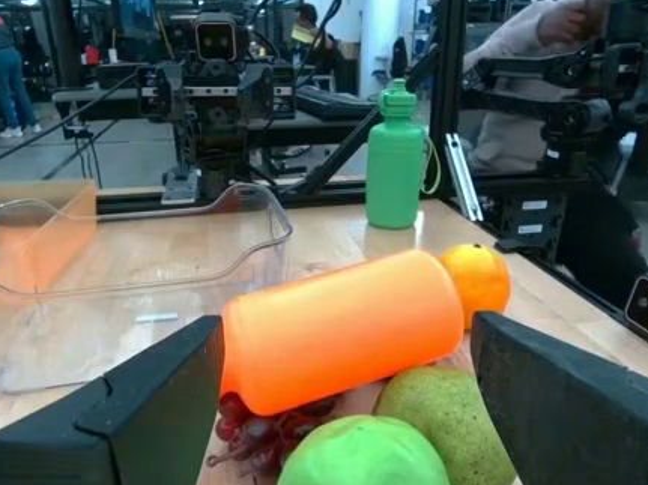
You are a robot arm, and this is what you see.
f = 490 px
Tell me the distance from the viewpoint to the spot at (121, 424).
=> 6 cm
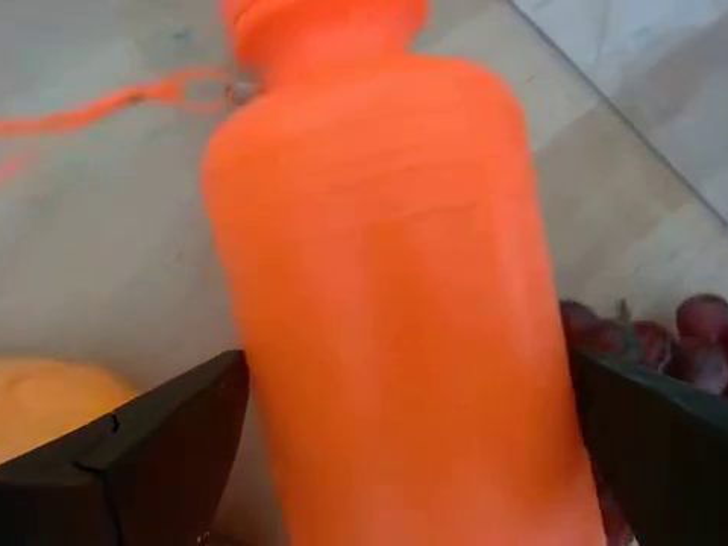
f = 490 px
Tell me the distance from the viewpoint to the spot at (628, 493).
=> 9 cm
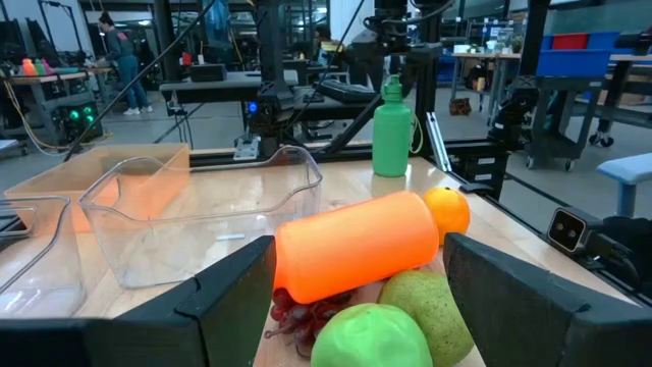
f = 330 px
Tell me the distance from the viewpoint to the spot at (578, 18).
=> 288 cm
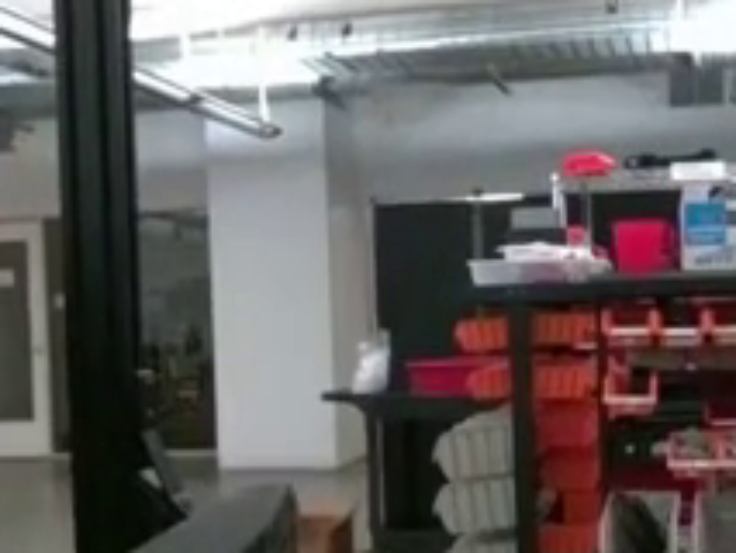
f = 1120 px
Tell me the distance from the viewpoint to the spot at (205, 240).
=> 528 cm
